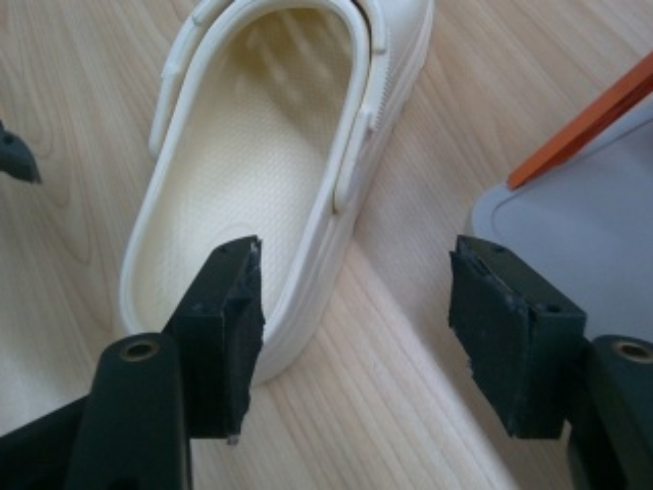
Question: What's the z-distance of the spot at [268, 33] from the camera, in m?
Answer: 0.250 metres

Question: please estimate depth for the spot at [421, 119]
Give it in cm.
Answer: 25.4 centimetres

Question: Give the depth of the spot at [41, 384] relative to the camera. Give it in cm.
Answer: 21.2 centimetres

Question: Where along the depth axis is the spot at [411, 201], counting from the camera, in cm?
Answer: 23.6 centimetres

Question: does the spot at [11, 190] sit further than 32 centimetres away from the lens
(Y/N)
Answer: N

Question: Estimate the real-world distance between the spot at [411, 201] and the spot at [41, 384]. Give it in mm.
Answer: 206 millimetres

